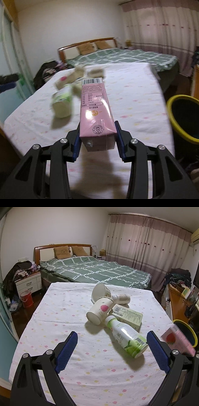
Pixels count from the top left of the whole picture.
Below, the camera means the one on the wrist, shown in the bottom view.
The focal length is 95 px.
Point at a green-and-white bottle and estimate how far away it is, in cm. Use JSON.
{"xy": [127, 338], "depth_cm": 23.0}
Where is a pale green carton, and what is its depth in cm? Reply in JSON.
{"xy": [128, 316], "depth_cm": 32.8}
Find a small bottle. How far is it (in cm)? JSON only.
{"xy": [121, 299], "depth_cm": 41.2}
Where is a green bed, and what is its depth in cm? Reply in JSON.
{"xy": [93, 271], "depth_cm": 142.6}
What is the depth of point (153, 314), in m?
0.422
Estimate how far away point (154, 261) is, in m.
2.488
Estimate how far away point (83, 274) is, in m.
1.251
